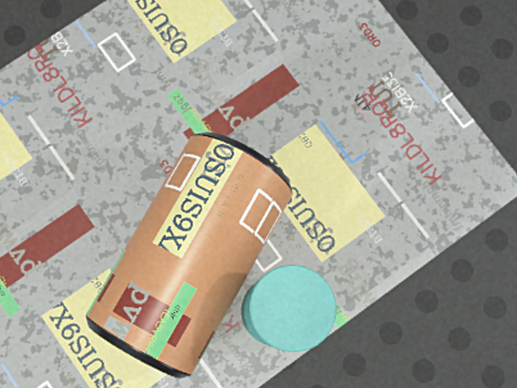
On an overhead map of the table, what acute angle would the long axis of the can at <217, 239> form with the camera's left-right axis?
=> 61 deg.
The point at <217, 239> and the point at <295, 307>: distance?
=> 2.0 inches.
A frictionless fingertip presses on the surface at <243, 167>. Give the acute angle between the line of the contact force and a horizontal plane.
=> 83 deg.
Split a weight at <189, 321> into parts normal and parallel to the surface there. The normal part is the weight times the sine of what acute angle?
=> 55 deg.
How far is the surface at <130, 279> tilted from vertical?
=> 56 deg.
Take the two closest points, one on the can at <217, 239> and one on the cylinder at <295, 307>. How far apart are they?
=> 0.2 inches.
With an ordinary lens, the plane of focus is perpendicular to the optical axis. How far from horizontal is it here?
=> 14 deg.
